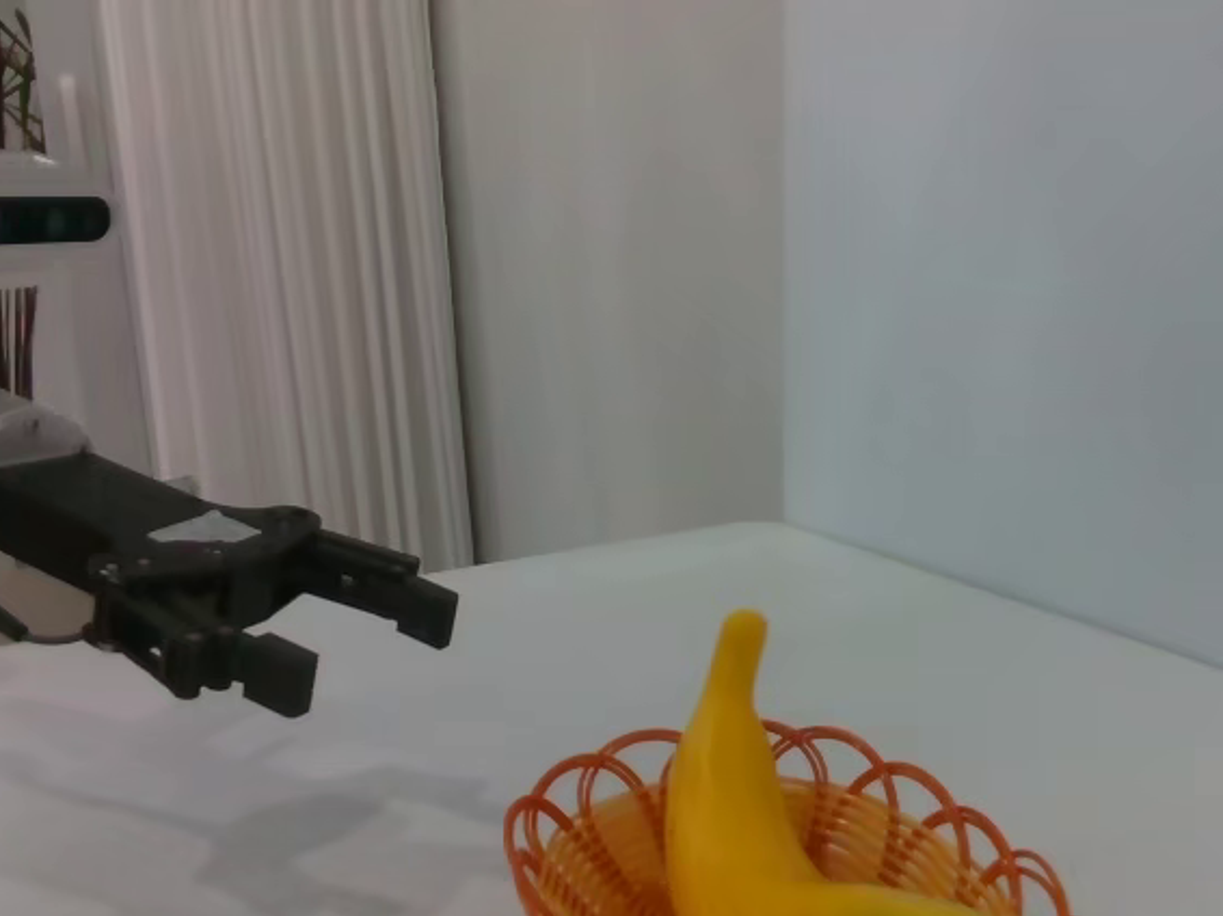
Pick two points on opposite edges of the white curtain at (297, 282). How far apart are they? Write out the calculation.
Actual span ≈ 40.0 cm
Opposite edges: (137, 295), (447, 270)
Span in the image = √((447 - 137)² + (295 - 270)²) = 311 px
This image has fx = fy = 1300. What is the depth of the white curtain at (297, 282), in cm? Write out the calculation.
Distance = focal length · actual span / span in the image = 1300 · 40.0 / 311 = 167.2 cm
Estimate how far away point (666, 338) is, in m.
1.304
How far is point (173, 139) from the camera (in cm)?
154.2
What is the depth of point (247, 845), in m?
0.500
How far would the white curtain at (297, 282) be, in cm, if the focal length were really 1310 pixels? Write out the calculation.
Distance = focal length · actual span / span in the image = 1310 · 40.0 / 311 = 168.5 cm
